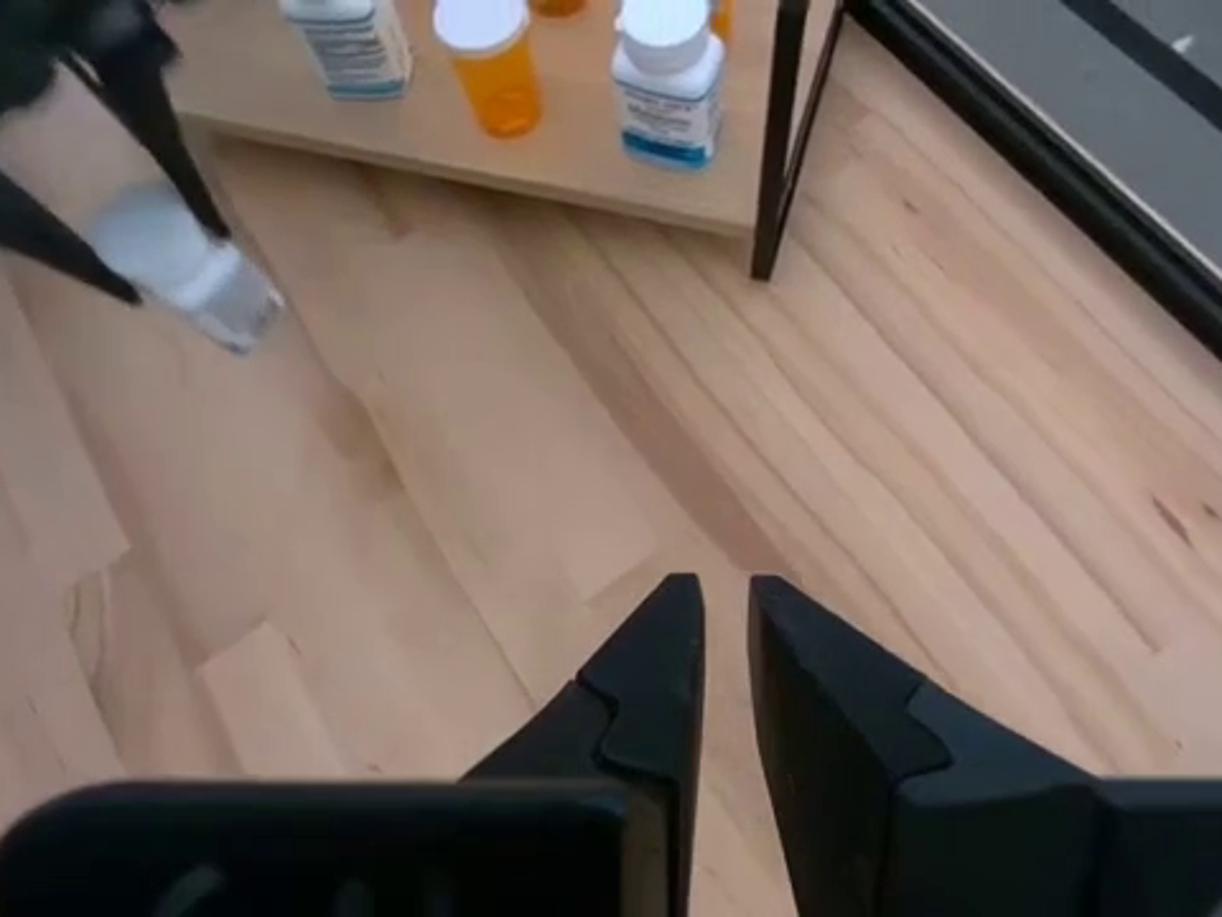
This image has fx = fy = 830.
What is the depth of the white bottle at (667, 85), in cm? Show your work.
Physical size ≈ 4.8 cm
Opposite edges: (617, 85), (719, 85)
Apparent size = 719 - 617 = 102 px
Depth = focal length × physical size / apparent size = 830 × 4.8 / 102 = 39.1 cm
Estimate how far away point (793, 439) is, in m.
0.43
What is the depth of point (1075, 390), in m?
0.43
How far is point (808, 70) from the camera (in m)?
0.45
